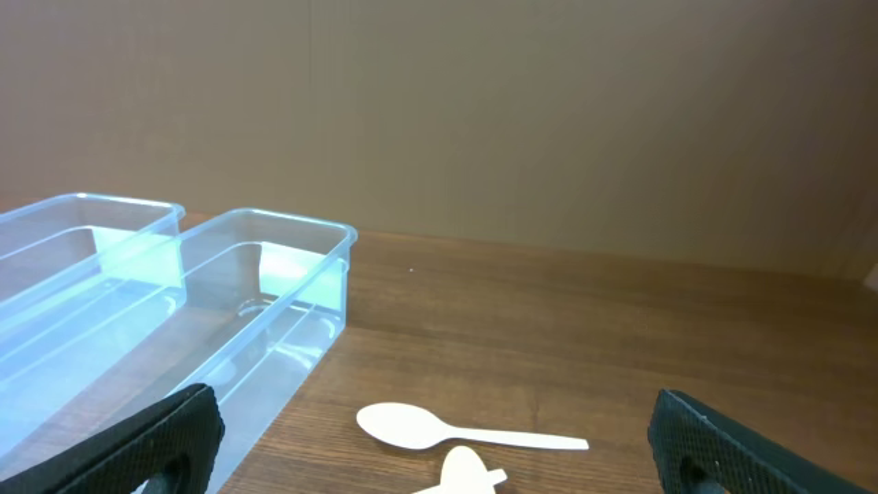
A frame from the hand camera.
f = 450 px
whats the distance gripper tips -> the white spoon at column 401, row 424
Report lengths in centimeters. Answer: About 23.7 cm
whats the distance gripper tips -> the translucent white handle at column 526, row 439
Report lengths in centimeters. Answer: About 25.9 cm
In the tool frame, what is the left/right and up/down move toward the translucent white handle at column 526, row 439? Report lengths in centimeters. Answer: Right by 6.5 cm; down by 19.1 cm
